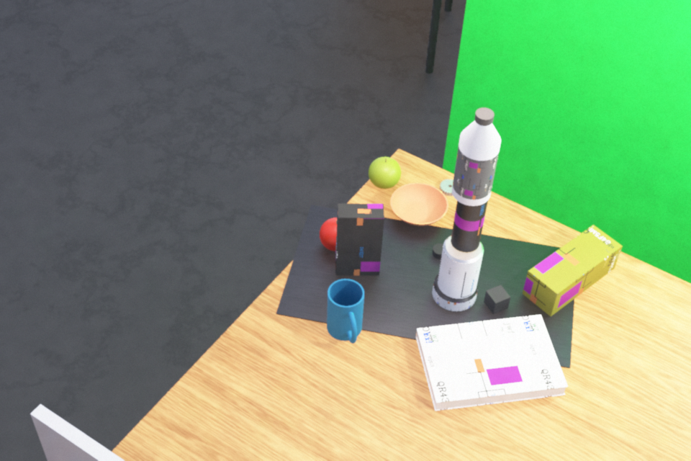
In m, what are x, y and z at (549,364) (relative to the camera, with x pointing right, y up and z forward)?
(0.368, -0.242, 1.784)

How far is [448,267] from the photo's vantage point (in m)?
1.816

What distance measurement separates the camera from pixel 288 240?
2.858m

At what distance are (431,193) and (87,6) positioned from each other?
2.027 metres

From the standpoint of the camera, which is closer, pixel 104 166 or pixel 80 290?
pixel 80 290

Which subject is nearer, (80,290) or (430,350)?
(430,350)

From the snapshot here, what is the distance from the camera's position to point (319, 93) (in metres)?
3.315

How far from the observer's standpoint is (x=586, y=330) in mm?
1877

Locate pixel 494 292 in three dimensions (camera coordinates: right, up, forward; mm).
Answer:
(284, -117, 1887)

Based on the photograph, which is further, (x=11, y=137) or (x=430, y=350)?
(x=11, y=137)

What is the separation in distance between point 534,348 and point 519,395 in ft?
0.331

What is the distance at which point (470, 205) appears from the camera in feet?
5.567

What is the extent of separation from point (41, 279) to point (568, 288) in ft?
5.005

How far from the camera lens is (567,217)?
7.977ft

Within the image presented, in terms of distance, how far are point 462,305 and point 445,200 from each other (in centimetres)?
27.3

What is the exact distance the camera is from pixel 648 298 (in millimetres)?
1936

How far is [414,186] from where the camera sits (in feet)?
6.850
